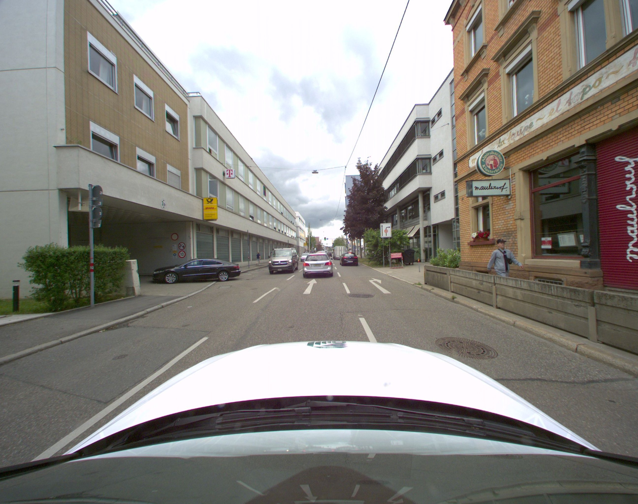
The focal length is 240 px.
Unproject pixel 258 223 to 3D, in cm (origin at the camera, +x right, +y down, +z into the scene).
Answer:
(-890, -370, 3293)

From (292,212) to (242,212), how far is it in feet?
126

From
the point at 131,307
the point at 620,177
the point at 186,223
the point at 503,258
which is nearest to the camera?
the point at 620,177

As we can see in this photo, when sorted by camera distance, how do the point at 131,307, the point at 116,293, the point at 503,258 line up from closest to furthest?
the point at 503,258
the point at 131,307
the point at 116,293

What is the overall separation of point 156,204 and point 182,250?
553 centimetres

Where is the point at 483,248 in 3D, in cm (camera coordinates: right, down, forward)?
(593, -7, 886)

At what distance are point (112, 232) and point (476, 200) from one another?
2347cm

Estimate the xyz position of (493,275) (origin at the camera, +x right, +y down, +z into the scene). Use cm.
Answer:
(418, 61, 587)

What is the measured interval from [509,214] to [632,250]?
3.03 meters

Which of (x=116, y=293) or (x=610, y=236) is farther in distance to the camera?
(x=116, y=293)

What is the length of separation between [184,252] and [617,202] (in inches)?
823

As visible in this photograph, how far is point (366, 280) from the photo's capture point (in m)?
12.2

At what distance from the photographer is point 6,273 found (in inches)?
360

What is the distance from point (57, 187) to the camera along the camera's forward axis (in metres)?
9.09

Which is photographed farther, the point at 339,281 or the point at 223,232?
the point at 223,232

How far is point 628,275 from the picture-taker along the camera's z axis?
477cm

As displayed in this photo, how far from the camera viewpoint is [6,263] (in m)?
9.13

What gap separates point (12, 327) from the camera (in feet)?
17.3

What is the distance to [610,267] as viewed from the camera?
5.06m

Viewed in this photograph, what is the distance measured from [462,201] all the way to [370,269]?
10298mm

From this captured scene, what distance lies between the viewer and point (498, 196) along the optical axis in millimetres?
7853

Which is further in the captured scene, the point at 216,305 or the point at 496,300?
the point at 216,305

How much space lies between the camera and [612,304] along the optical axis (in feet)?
11.2
